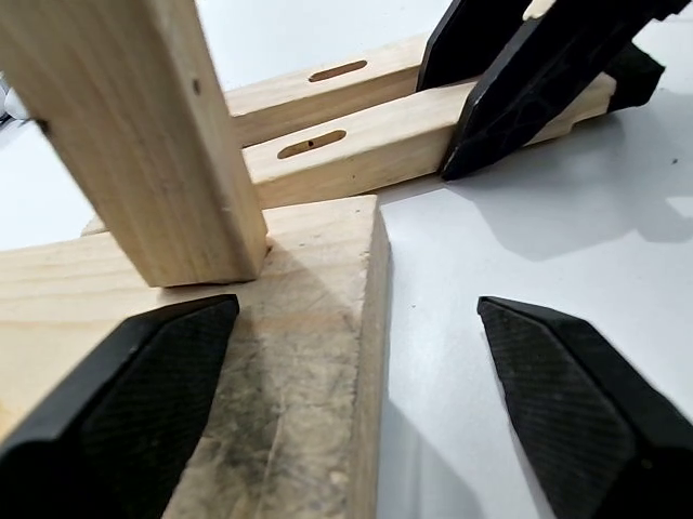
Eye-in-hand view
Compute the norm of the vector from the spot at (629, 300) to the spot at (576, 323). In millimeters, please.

52 mm

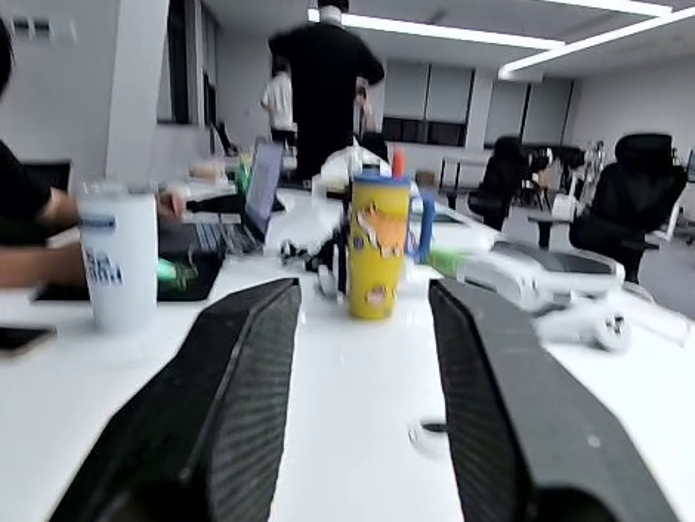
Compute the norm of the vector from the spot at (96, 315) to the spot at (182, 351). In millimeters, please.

578 mm

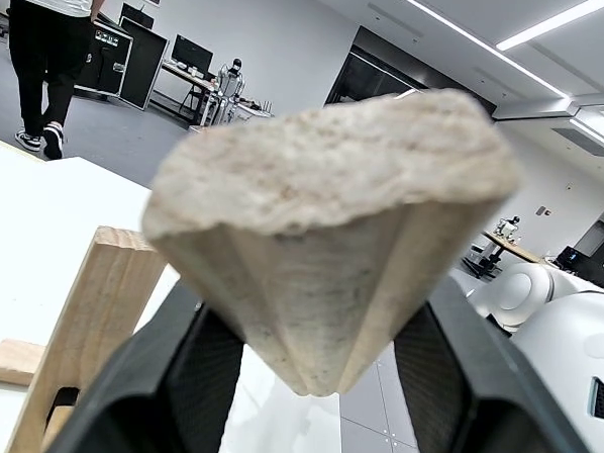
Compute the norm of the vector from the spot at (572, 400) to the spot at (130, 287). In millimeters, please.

246 mm

